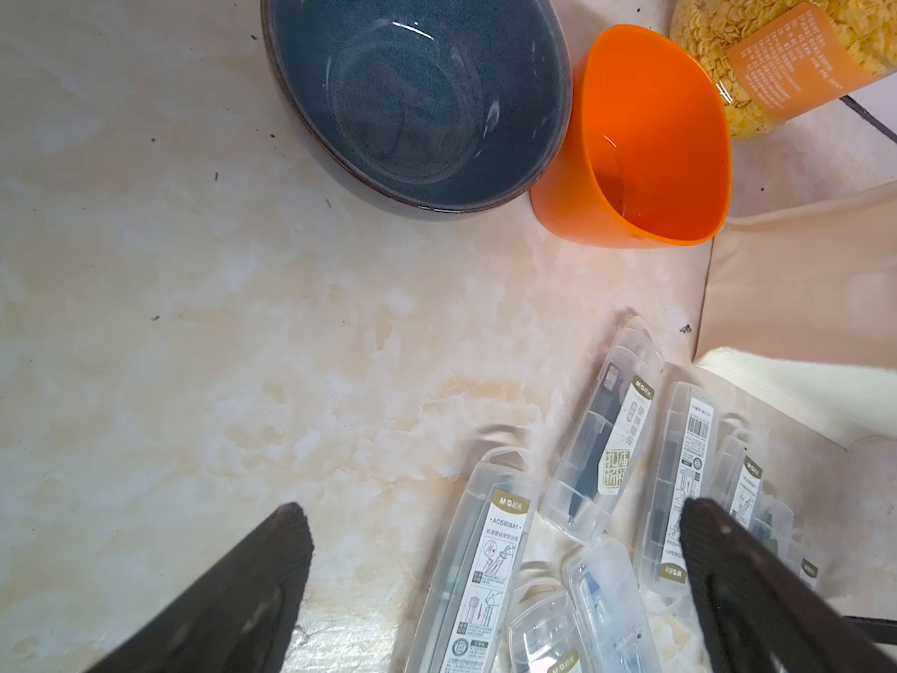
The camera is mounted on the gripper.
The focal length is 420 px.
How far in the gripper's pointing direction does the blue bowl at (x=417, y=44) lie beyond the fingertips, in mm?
About 206 millimeters.
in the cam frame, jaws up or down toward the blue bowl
Up.
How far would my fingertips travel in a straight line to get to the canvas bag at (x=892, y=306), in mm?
About 243 millimeters.
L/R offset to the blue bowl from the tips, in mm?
41 millimeters left.
